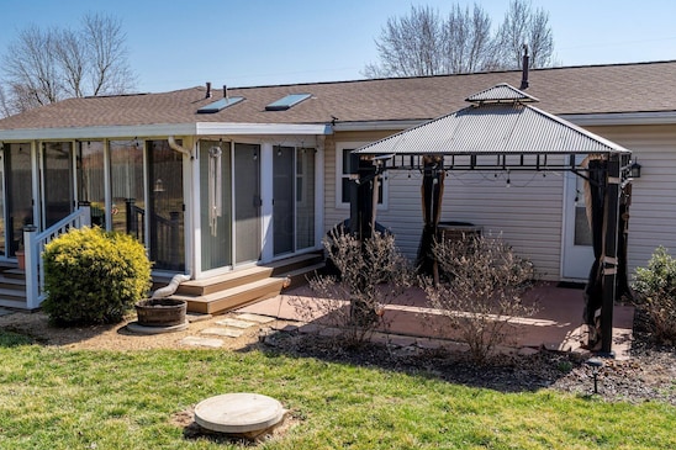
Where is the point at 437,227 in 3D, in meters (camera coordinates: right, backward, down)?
(1.47, -9.08, 0.04)

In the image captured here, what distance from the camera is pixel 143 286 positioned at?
7.16 meters

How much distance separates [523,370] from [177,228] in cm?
487

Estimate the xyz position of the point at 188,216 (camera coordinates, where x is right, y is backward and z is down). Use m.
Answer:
(-1.97, -7.89, -0.11)

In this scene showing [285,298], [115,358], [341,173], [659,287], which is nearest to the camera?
[115,358]

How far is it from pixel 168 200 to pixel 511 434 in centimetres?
571

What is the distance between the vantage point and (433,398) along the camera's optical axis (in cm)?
463

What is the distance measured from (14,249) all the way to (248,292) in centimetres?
425

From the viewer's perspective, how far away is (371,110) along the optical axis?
34.6 feet

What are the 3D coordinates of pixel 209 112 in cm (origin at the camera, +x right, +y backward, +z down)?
(-245, -1144, -213)

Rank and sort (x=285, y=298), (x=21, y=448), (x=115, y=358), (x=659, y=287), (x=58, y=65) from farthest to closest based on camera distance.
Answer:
(x=58, y=65) → (x=285, y=298) → (x=659, y=287) → (x=115, y=358) → (x=21, y=448)

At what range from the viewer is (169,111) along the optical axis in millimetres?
11649

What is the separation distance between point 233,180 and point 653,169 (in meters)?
5.88

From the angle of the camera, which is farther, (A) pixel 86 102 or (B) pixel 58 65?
(B) pixel 58 65

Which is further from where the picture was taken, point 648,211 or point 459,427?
point 648,211

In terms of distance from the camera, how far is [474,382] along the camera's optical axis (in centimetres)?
508

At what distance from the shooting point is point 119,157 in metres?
8.56

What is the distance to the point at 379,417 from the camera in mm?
4196

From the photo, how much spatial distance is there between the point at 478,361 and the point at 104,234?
4.58 m

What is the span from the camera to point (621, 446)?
383 cm

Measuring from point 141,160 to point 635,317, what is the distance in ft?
21.9

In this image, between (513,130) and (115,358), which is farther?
(513,130)

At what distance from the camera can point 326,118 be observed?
1035 cm
